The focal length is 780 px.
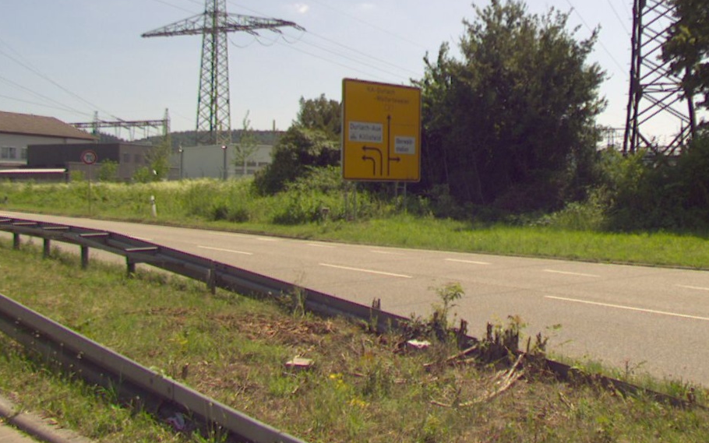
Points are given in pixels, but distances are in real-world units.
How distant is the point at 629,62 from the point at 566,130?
21.2ft

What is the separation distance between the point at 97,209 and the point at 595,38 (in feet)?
91.8

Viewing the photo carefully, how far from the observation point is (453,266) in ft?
55.3

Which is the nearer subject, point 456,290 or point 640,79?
point 456,290

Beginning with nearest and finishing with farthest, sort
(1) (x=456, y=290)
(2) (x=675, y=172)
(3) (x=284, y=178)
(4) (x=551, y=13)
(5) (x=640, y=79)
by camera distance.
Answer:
(1) (x=456, y=290), (2) (x=675, y=172), (4) (x=551, y=13), (5) (x=640, y=79), (3) (x=284, y=178)

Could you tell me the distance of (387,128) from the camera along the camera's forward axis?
2731cm

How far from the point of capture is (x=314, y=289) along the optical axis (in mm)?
12151

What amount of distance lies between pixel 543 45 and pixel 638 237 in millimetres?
10753

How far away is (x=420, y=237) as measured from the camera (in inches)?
938

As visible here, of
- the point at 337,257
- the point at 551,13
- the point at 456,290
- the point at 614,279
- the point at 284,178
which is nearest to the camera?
the point at 456,290

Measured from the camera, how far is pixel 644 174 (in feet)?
78.2

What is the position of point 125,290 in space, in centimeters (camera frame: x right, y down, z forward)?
(-292, 85, 1040)

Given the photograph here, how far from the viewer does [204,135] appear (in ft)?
264

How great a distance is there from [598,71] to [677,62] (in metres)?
4.18

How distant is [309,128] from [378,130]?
790 inches

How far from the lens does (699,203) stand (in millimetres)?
25017

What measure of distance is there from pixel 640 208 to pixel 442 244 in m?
7.34

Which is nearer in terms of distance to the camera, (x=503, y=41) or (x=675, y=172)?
(x=675, y=172)

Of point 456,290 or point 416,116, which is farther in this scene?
point 416,116

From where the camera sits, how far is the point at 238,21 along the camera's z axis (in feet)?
254

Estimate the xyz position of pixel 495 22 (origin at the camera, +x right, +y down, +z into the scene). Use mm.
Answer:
(5985, -8174, 32058)

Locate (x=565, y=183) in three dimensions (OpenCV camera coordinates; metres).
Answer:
(8.08, -1.39, 29.12)

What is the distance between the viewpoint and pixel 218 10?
257ft
